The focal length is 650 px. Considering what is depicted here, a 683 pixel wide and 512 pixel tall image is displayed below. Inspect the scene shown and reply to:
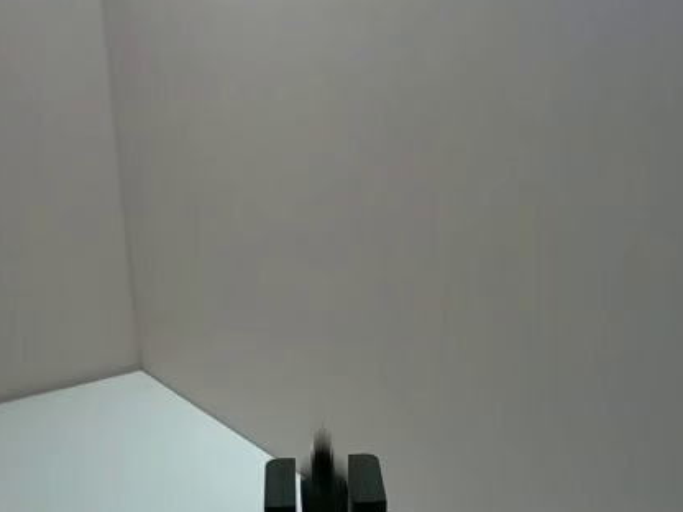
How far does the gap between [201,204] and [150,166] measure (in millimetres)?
129

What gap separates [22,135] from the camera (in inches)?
29.55

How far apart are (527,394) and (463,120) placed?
7.04 inches

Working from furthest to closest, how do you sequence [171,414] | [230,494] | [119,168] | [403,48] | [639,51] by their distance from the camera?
[119,168] > [171,414] > [230,494] > [403,48] > [639,51]

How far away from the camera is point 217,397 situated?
750 mm

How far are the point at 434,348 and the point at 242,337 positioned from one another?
0.878 ft

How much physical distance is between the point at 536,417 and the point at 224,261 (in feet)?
1.236

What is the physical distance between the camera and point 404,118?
0.455 m

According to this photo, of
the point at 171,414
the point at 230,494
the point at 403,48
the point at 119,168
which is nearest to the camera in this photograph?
the point at 403,48

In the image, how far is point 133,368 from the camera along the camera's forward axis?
34.99 inches

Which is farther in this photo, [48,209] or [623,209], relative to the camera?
[48,209]

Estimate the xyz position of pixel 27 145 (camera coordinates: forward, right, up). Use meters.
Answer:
(0.756, -0.376, 0.133)

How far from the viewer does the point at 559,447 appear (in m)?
0.403

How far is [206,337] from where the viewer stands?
0.745 meters

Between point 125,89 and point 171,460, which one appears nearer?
point 171,460

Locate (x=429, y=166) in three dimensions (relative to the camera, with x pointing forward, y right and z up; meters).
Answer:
(0.446, 0.059, 0.060)

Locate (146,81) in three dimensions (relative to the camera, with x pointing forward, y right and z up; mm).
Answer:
(742, -225, 202)

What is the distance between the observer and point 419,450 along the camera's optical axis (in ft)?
1.648

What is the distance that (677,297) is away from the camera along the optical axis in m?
0.332

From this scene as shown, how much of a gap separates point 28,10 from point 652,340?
2.372ft

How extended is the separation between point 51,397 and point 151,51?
0.449 meters

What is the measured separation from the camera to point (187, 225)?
72.9 cm

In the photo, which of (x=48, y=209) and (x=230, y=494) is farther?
(x=48, y=209)
